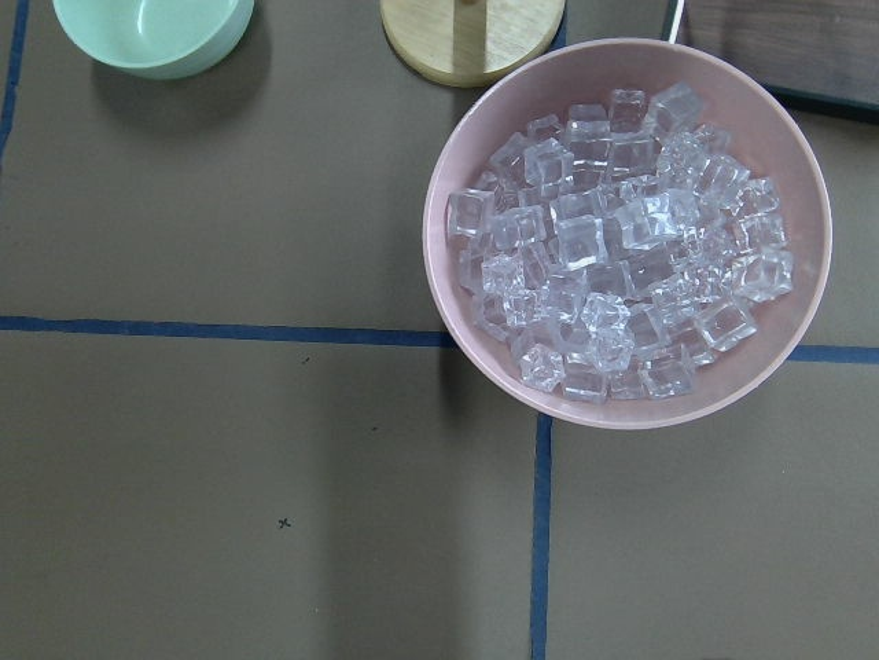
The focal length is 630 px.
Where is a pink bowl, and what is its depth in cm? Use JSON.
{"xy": [578, 74], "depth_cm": 35.0}
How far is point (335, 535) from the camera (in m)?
0.41
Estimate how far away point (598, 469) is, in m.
0.40
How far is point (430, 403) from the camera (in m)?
0.42
